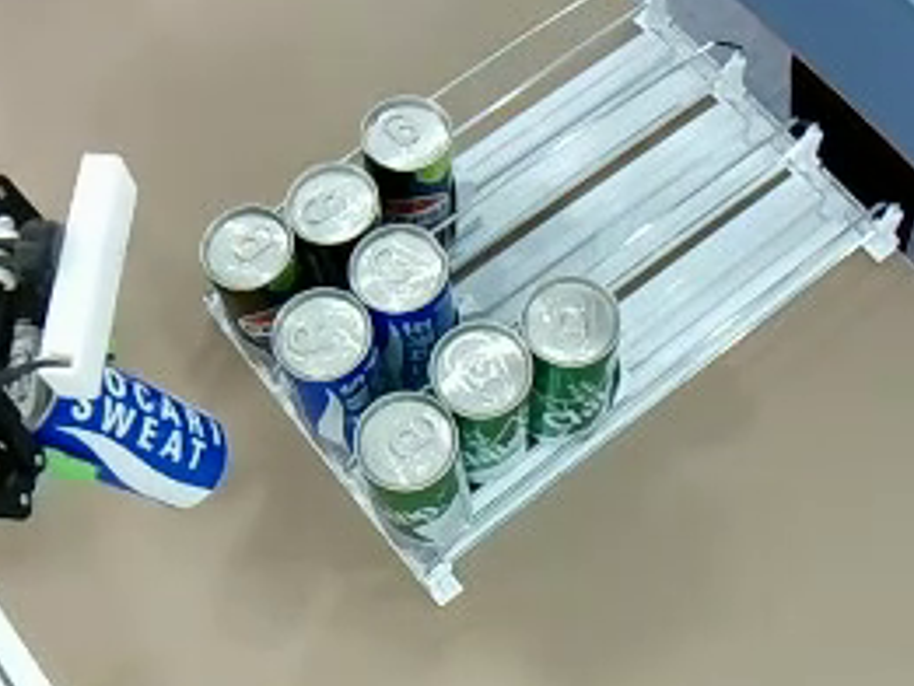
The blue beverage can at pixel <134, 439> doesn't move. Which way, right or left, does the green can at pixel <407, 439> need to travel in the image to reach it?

Left

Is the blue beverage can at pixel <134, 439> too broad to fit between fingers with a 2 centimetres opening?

Yes

